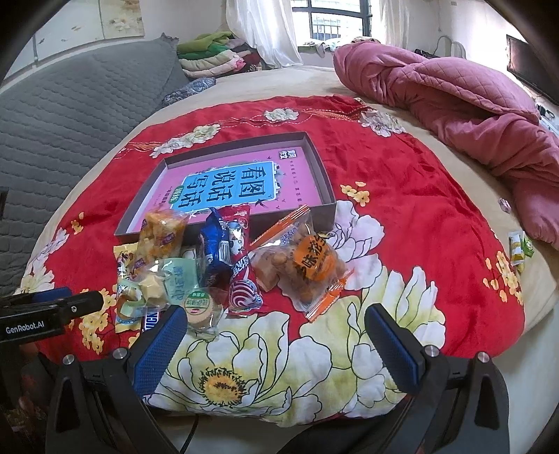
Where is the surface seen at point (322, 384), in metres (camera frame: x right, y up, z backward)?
(0.036, -0.113, -0.143)

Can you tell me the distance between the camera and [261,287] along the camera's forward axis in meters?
0.205

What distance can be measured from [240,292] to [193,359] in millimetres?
76

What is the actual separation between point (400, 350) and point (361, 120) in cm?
55.0

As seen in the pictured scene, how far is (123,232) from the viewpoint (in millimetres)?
260

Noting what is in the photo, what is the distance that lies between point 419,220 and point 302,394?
0.788ft

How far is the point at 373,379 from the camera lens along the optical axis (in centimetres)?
13.6

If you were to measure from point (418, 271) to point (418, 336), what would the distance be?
0.067 m

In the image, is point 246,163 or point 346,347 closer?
point 346,347

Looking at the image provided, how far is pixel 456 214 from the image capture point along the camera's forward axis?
0.238 m

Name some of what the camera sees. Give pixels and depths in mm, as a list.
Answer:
- red blanket [419,224]: 226 mm
- round cake [199,307]: 177 mm
- snacks [224,265]: 187 mm
- box [327,185]: 257 mm

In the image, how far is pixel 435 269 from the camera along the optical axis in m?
0.185

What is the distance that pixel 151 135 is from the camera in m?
0.564

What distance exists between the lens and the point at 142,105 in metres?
0.826

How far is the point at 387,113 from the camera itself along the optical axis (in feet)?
1.747

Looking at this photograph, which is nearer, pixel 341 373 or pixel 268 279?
pixel 341 373

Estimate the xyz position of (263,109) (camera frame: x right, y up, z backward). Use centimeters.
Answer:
(-4.1, 40.0, -54.4)

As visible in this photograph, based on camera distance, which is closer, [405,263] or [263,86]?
[405,263]
